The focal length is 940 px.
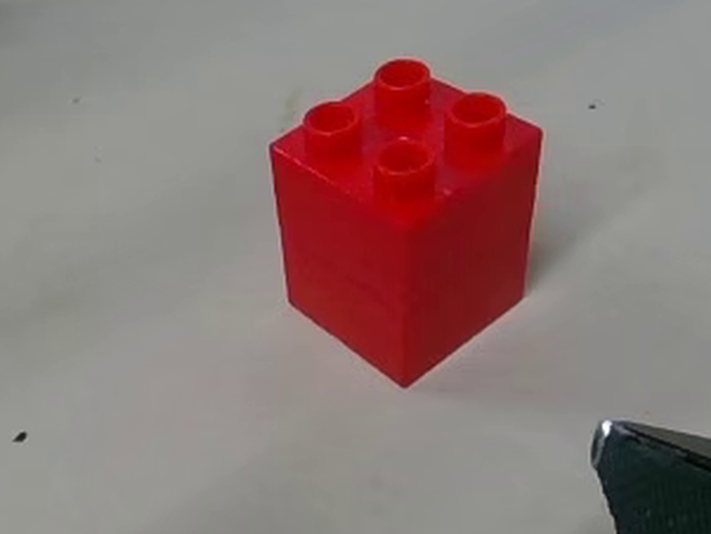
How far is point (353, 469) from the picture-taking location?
0.469 ft

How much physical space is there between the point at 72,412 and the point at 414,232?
0.214 feet

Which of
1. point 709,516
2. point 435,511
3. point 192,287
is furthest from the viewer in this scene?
point 192,287

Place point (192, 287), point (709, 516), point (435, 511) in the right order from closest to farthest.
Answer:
point (709, 516)
point (435, 511)
point (192, 287)

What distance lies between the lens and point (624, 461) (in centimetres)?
9.9

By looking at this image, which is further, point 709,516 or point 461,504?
point 461,504

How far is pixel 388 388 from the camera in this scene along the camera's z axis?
0.154 metres

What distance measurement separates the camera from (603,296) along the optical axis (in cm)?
16.5

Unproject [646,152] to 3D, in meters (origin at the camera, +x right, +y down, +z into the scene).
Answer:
(0.053, -0.021, 0.189)

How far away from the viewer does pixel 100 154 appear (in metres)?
0.207

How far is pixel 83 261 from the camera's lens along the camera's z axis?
181mm

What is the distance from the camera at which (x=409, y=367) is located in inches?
6.01

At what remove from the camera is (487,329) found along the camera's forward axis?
0.162 m

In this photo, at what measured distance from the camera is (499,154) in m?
0.147

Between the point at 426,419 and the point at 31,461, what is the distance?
2.53 inches

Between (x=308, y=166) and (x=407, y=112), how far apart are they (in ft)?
0.060

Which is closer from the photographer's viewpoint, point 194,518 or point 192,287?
point 194,518

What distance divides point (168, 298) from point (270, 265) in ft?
0.066

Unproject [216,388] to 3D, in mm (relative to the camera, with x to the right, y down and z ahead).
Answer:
(-24, 21, 156)

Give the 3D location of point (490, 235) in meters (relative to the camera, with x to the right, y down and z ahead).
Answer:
(0.020, -0.005, 0.152)

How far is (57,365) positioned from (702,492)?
112mm

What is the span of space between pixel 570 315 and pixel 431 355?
25 millimetres
